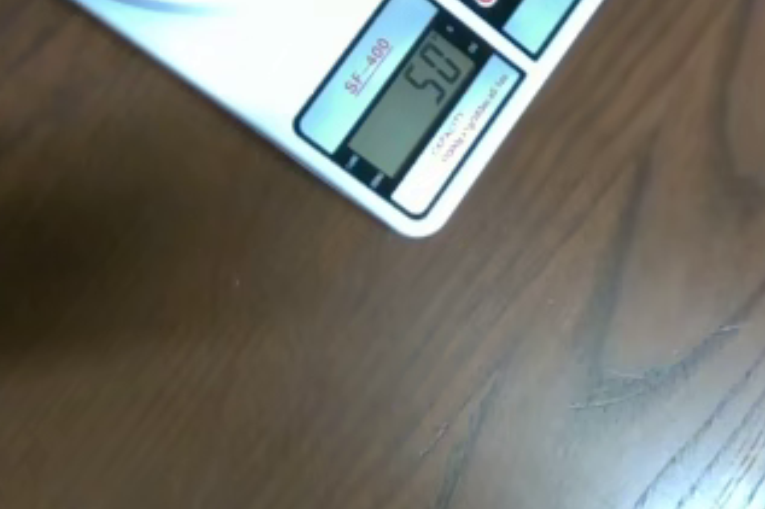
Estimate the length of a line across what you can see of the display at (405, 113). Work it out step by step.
Physical size ~ 5.2 cm
Endpoints: (369, 163), (455, 46)
Apparent size = sqrt((455 - 369)**2 + (163 - 46)**2) = 145 px
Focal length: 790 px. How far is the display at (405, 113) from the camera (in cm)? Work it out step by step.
Depth = focal length * physical size / apparent size = 790 * 5.2 / 145 = 28.3 cm
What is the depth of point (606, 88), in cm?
30.4
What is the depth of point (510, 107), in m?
0.28
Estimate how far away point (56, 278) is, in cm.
27.4
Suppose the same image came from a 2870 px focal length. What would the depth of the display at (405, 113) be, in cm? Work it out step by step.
Depth = focal length * physical size / apparent size = 2870 * 5.2 / 145 = 102.9 cm
